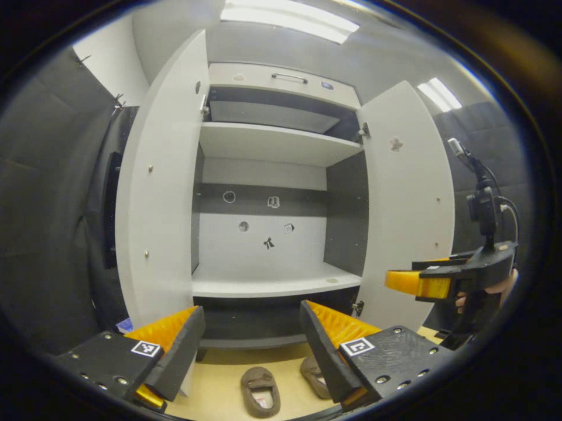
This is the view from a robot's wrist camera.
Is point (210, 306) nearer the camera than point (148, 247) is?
No.
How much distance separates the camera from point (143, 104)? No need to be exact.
124mm.
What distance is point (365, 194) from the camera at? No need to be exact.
529mm.
